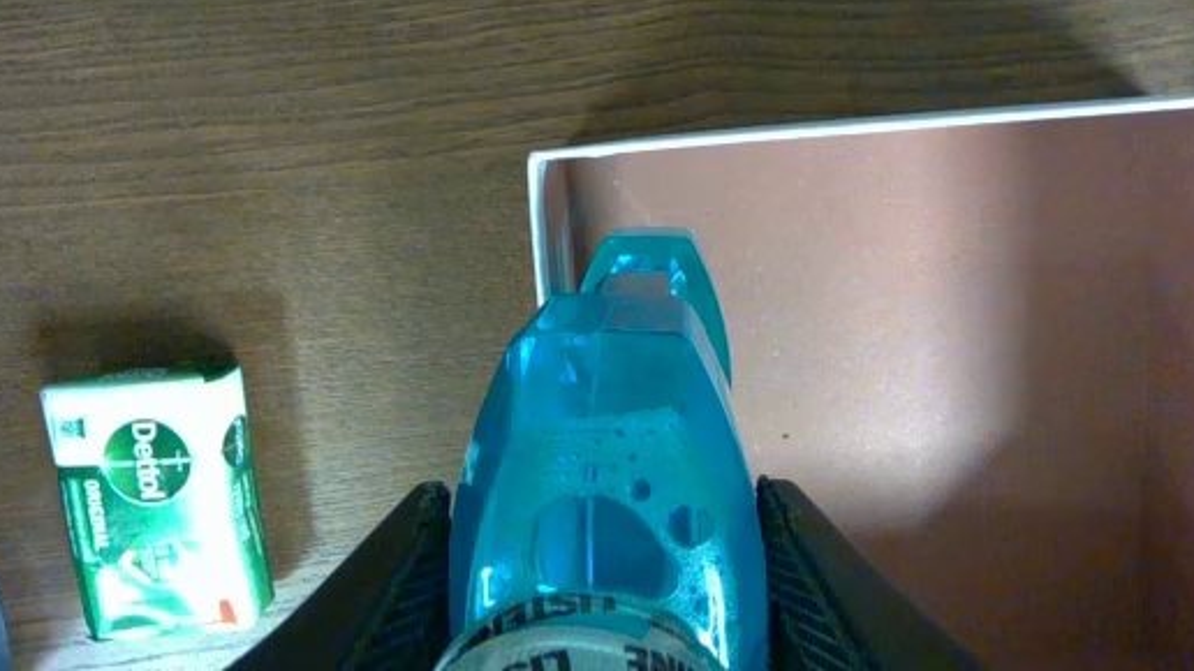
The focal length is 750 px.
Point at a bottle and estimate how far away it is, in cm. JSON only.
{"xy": [605, 535], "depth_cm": 7.3}
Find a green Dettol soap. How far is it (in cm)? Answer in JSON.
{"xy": [146, 426], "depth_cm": 23.3}
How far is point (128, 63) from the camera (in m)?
0.244
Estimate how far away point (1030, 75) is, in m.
0.239
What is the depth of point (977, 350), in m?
0.251
